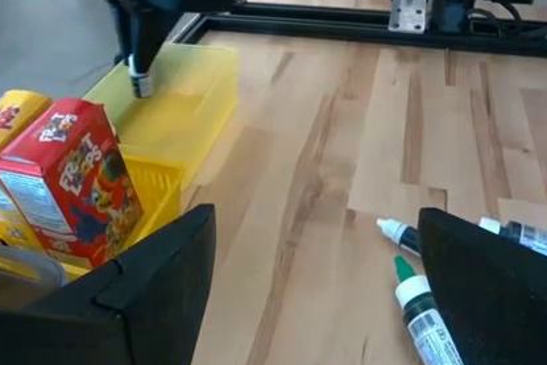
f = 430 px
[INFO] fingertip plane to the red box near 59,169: 16.0 cm
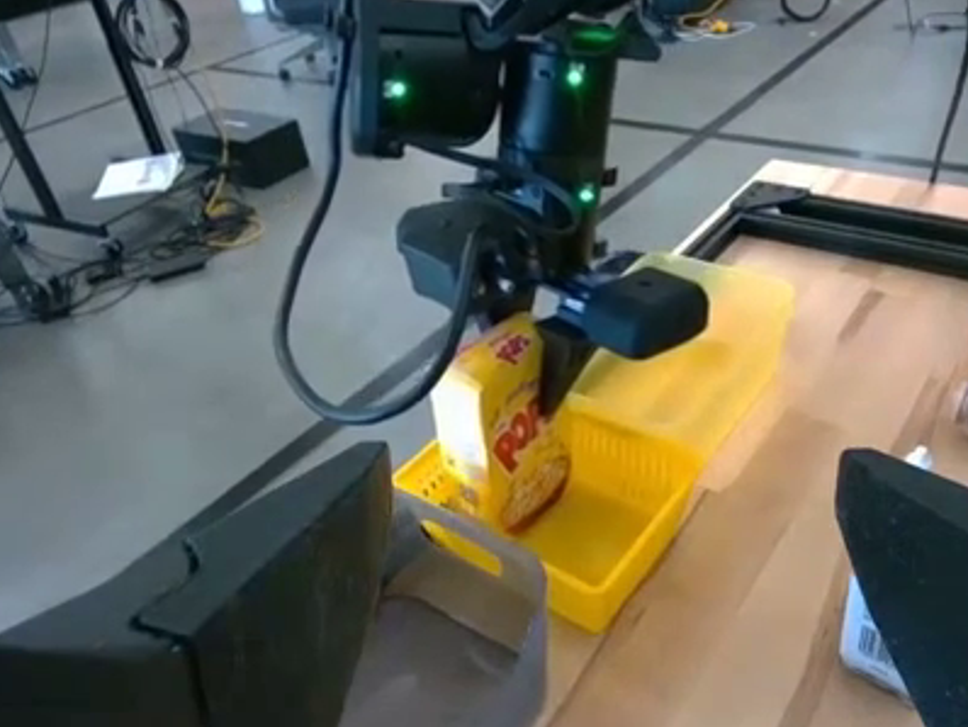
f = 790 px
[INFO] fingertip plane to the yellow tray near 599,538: 31.3 cm
